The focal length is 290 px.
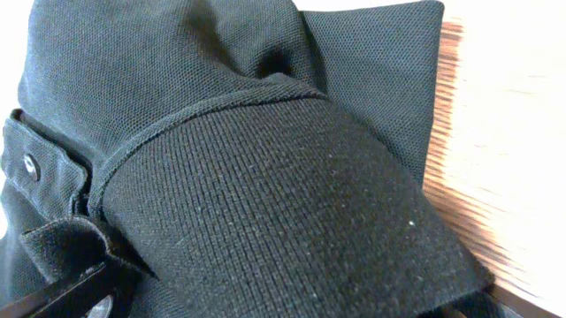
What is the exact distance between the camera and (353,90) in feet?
0.334

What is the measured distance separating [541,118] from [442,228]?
1.99 inches

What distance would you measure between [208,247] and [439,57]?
9.5 cm

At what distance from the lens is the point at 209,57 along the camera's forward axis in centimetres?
8.9

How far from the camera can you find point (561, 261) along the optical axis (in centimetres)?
8.1

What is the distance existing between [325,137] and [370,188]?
0.057 feet

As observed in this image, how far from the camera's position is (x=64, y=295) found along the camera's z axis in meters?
0.063

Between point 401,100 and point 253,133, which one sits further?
point 401,100

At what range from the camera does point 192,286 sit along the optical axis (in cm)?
6.0

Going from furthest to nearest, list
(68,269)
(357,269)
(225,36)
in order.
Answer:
(225,36) → (68,269) → (357,269)

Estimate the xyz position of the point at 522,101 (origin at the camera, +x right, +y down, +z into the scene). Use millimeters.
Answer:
(74, -17, 87)

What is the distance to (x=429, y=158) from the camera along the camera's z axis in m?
0.098

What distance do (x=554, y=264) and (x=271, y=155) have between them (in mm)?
88

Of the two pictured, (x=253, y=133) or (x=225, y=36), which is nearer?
(x=253, y=133)

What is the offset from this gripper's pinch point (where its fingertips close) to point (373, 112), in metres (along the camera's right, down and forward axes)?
(0.032, -0.051, 0.004)

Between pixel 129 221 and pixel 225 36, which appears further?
pixel 225 36

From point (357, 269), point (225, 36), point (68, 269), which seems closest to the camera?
point (357, 269)

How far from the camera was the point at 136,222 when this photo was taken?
0.235 ft

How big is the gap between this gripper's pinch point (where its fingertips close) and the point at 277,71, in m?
0.066

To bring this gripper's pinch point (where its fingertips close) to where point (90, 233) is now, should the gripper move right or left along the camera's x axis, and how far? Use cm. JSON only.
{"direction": "left", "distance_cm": 5.2}

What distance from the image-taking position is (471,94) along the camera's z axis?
93 mm

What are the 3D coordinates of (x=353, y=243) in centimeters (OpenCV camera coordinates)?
(1.5, 1.8, 6.0)

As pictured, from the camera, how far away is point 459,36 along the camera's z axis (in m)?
0.095

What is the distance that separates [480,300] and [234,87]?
0.081 metres

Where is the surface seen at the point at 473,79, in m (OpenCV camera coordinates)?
(0.063, -0.026, 0.093)

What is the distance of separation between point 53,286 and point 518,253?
4.94 inches
